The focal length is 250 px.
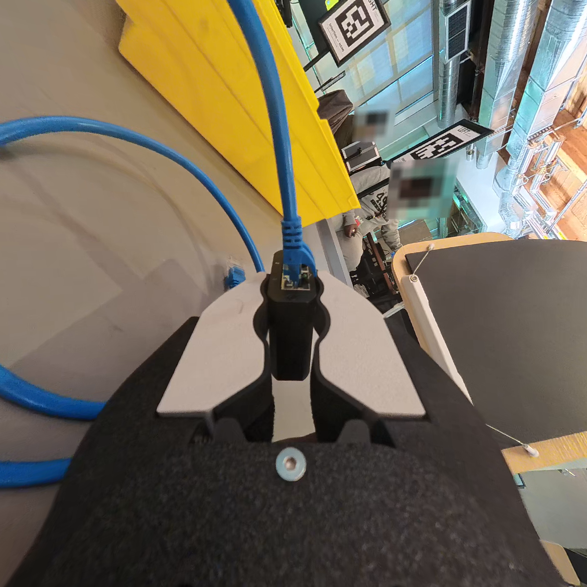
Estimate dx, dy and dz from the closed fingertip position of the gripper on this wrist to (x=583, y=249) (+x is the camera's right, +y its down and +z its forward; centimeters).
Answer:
(55.3, -7.3, 32.6)

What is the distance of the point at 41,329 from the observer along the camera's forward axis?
92 millimetres

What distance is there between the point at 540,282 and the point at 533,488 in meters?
6.611

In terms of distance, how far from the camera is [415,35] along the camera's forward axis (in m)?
4.418

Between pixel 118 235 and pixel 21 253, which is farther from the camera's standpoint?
pixel 118 235

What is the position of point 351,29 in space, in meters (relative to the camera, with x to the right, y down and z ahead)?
(0.310, -1.404, 1.310)

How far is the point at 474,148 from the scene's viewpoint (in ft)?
15.406

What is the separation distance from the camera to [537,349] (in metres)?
0.357

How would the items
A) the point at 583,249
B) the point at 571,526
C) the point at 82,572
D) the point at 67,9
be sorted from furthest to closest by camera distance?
the point at 571,526, the point at 583,249, the point at 67,9, the point at 82,572

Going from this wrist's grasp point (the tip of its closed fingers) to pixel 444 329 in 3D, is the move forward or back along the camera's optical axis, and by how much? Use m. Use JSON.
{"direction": "forward", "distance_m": 0.215}

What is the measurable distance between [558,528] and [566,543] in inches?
7.09

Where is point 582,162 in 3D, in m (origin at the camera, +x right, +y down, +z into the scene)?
(3.686, -1.670, 3.140)

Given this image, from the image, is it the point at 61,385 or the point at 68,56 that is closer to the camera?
the point at 61,385

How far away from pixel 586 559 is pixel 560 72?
5048 mm

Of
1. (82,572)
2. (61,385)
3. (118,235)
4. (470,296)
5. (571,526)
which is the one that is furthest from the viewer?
(571,526)

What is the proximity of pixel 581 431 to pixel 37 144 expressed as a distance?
0.577 metres

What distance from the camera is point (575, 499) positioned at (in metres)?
4.187

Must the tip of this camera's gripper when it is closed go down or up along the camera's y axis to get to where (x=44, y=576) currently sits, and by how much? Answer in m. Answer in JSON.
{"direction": "down", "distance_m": 0.053}

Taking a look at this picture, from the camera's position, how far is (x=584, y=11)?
2.092 m

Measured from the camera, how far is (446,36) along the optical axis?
3.781 meters

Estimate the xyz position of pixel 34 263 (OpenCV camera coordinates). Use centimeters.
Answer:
(-10.2, -1.2, 9.7)

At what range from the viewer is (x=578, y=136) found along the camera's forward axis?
10.576 feet

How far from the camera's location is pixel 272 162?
272 millimetres

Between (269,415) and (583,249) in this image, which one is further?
(583,249)

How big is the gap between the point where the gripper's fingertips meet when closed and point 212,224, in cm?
10.7

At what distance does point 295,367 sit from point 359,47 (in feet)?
6.080
